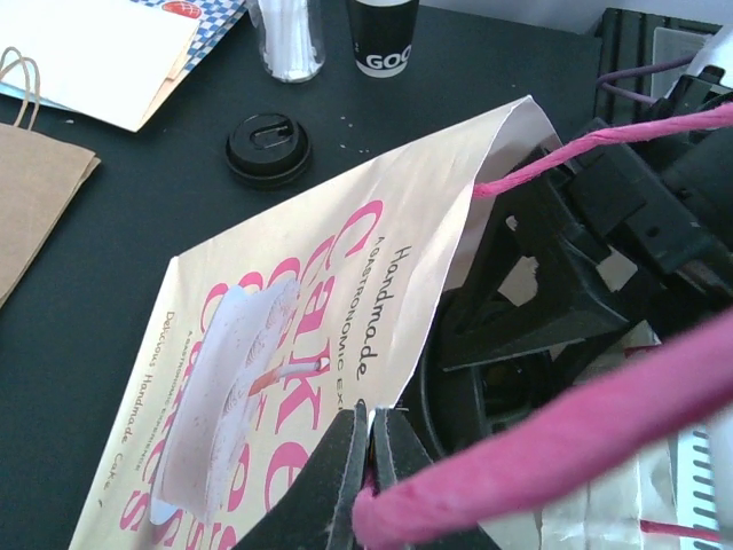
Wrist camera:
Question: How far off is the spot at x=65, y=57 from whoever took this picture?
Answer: about 19.4 in

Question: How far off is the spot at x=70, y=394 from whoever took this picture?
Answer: about 14.3 in

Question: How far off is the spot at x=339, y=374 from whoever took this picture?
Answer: about 5.2 in

